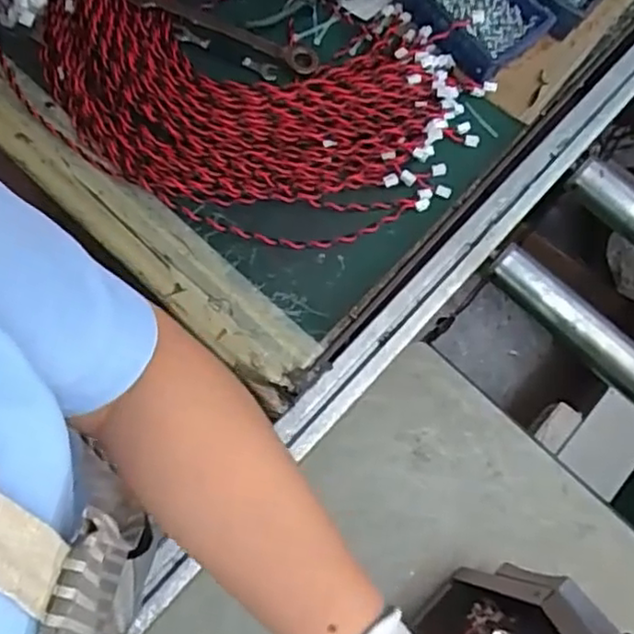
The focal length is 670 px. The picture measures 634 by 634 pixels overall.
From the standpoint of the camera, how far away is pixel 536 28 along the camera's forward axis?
0.72 m

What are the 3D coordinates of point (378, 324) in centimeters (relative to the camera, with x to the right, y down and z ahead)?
(6.0, 0.7, 66.1)

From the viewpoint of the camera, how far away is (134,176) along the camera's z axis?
647 mm

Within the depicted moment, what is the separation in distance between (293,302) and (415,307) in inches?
4.94

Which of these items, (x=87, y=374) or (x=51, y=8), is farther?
(x=51, y=8)

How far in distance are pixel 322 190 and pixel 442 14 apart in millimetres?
242

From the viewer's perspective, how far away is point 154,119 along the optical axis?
0.66 meters

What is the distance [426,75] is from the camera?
2.259 feet

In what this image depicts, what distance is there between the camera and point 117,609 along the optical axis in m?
0.44

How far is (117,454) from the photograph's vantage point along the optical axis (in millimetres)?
325

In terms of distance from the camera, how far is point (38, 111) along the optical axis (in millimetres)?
667

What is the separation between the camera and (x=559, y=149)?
0.76m

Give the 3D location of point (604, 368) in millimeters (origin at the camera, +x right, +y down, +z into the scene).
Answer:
(308, 54, 737)

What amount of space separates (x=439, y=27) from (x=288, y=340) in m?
0.37

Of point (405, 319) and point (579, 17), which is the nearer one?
point (405, 319)

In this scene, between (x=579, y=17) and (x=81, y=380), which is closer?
(x=81, y=380)

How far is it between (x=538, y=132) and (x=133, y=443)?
59.8 centimetres

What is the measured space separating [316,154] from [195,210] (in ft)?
0.44

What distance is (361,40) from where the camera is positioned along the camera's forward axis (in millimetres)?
731

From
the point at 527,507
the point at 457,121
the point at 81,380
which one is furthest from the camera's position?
the point at 457,121

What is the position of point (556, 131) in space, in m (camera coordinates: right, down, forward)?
(0.269, -0.210, 0.753)

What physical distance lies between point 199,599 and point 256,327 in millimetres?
242

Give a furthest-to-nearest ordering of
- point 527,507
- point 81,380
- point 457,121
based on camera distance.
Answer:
1. point 457,121
2. point 527,507
3. point 81,380
